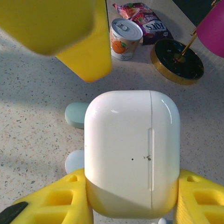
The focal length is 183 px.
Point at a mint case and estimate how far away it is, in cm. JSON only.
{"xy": [76, 115], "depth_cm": 29.7}
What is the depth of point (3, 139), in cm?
26.5
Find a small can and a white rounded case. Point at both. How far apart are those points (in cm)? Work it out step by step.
Small can: at (124, 38), depth ≈ 39.1 cm
White rounded case: at (74, 161), depth ≈ 25.8 cm
Difference in the image plane ≈ 23.8 cm
Depth difference = 39.1 - 25.8 = 13.3 cm
Straight-line distance = √(difference in the image plane² + depth difference²) = √(23.8² + 13.3²) = 27.3 cm
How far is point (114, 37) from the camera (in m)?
0.398
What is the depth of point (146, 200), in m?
0.076
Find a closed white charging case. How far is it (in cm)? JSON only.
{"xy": [131, 149], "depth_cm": 7.5}
